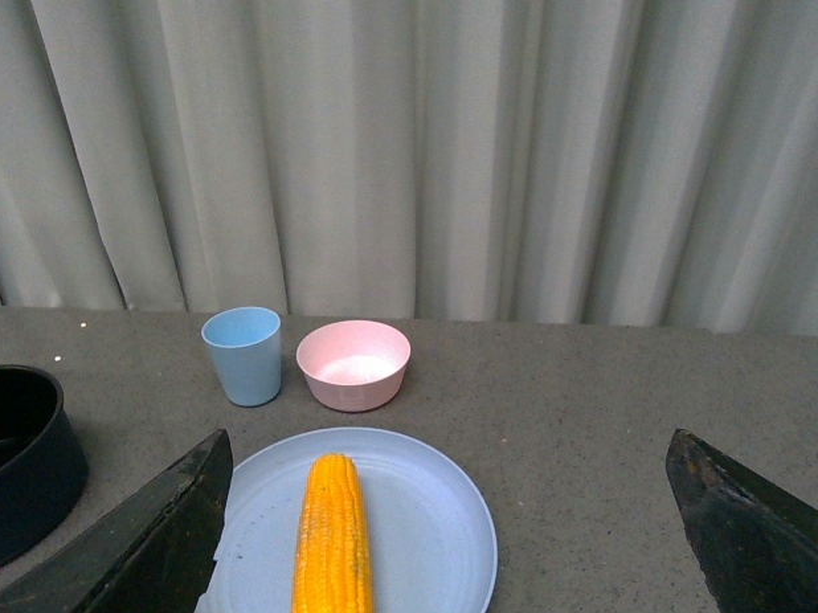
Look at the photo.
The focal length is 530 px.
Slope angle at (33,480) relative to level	85°
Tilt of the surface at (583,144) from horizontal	87°
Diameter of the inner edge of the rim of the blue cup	7.2 centimeters
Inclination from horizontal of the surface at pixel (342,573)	19°
